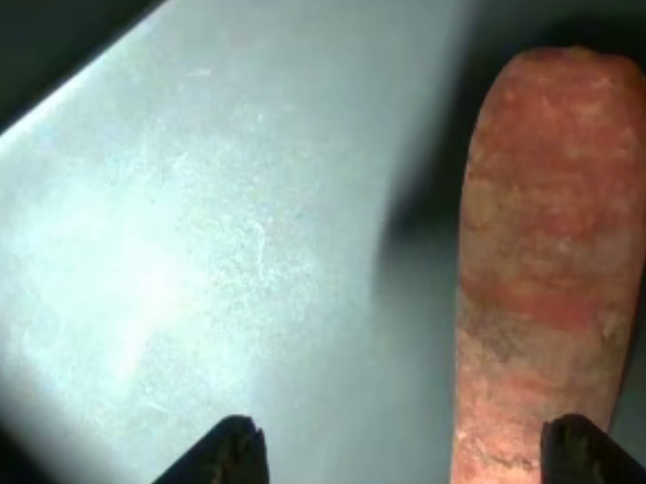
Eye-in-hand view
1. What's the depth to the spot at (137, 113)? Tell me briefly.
Close to 126 mm.
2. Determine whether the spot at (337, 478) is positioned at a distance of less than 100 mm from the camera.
no
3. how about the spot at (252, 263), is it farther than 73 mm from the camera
yes
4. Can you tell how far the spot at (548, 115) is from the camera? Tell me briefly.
Around 91 mm.
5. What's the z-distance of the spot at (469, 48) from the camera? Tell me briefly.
Maybe 112 mm.
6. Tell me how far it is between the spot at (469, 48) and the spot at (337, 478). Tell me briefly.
About 85 mm apart.
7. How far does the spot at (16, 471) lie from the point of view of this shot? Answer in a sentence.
That's 156 mm.
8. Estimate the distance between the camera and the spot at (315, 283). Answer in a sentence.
It's about 131 mm away.
